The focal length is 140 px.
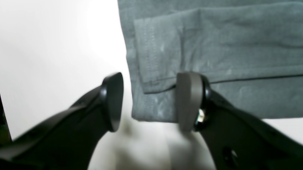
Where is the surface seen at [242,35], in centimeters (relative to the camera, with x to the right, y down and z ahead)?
(8.2, -4.5, 12.8)

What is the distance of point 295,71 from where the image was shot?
0.126m

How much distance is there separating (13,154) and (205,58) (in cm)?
14.2

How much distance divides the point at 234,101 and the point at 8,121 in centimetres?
29.6

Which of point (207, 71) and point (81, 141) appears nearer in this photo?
point (81, 141)

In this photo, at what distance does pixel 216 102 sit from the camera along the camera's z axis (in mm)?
78

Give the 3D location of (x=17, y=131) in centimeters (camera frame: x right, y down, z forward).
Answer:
(-19.1, 6.7, 20.1)

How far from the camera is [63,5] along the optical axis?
165 mm

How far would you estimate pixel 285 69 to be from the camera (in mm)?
127

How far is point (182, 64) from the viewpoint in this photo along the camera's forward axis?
0.134m

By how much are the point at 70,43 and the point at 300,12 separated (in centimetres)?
22.6

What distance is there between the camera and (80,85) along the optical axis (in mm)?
171

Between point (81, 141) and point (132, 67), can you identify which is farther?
point (132, 67)

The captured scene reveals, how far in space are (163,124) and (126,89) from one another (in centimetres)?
5.7

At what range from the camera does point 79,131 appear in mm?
70

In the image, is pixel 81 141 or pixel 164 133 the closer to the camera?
pixel 81 141

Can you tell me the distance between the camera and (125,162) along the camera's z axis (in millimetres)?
171

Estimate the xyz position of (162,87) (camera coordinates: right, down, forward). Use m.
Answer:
(0.010, 0.003, 0.140)

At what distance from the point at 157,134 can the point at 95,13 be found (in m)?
0.150

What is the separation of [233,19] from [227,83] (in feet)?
0.190

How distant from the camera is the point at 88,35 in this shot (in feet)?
0.532
